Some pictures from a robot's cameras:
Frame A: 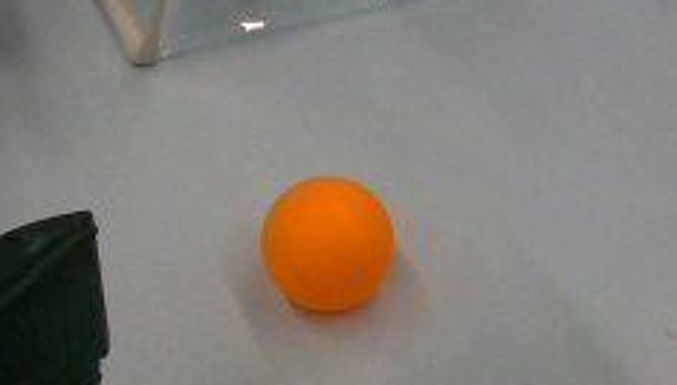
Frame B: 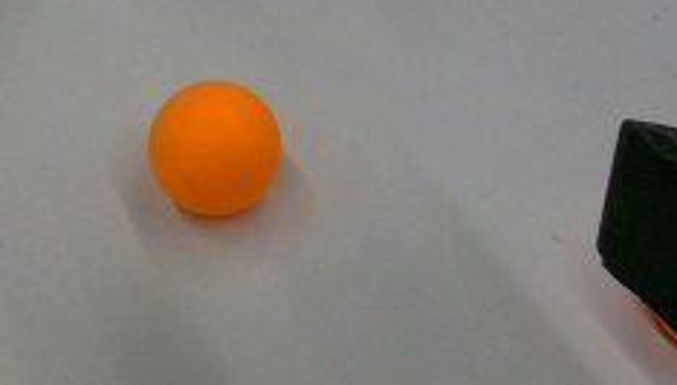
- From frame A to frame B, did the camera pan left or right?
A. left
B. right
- B
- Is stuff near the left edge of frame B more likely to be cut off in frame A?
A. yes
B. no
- B
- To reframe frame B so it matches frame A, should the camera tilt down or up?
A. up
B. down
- A
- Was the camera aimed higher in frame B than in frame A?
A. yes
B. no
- B
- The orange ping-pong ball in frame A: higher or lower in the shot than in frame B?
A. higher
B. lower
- B
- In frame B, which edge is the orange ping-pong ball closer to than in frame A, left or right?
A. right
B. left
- B
